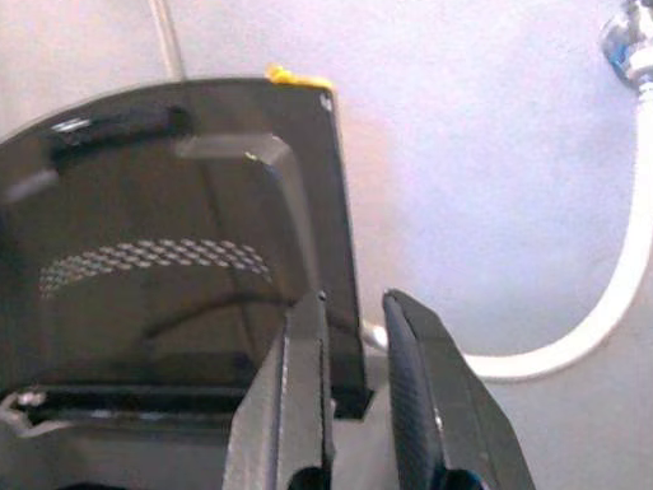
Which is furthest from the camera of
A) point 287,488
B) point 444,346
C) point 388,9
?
point 388,9

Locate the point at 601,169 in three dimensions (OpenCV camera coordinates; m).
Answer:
(0.251, -0.069, 0.479)

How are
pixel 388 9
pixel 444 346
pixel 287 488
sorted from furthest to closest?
pixel 388 9 → pixel 444 346 → pixel 287 488

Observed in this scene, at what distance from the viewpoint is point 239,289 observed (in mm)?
445

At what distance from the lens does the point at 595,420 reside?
50.6cm

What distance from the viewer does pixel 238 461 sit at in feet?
0.231

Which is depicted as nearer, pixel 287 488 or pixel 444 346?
pixel 287 488

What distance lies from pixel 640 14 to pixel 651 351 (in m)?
0.295

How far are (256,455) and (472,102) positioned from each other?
0.488m

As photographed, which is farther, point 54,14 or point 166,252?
point 54,14

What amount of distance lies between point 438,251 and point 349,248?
0.151 meters

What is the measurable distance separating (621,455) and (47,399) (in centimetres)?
57.6

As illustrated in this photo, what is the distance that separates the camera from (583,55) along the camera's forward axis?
0.466 meters

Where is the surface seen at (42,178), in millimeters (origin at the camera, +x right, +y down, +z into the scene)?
(-279, -65, 489)

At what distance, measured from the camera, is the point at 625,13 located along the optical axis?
440 millimetres

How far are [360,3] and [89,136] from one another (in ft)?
0.981

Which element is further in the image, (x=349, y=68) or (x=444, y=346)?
(x=349, y=68)

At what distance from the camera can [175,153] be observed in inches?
17.42

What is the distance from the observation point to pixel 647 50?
41.3 cm

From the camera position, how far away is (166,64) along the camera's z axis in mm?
571

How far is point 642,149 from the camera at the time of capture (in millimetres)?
421

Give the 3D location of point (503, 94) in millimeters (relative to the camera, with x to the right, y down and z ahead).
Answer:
(168, -143, 495)

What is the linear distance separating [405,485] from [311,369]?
26mm
